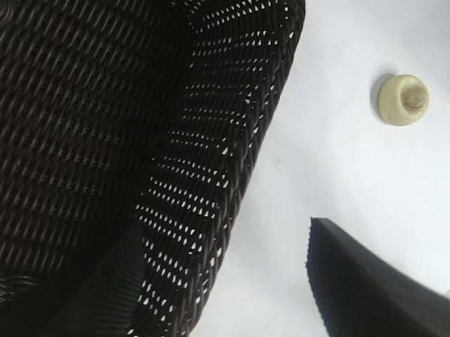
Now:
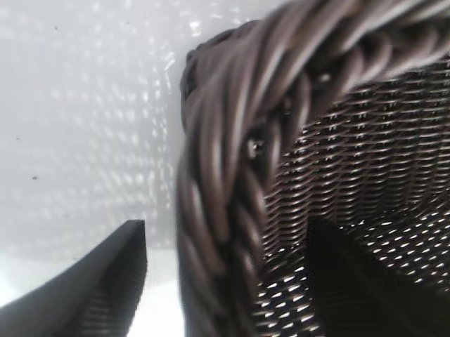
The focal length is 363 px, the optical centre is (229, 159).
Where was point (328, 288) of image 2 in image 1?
on the gripper
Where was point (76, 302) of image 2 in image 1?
on the gripper
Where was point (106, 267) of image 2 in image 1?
on the gripper
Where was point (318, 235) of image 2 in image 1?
on the gripper
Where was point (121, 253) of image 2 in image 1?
on the gripper
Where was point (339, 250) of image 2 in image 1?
on the gripper
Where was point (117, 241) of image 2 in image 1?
on the gripper
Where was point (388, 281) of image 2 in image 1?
on the gripper
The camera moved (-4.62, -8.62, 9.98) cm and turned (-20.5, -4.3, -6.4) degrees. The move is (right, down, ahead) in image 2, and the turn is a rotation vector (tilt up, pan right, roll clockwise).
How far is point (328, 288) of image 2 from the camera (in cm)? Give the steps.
Same point in image 1: it moves with the camera, so can't triangulate
Estimated depth ~ 10.5 cm
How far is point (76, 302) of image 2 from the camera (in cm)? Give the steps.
Same point in image 1: it moves with the camera, so can't triangulate
Estimated depth ~ 7.0 cm
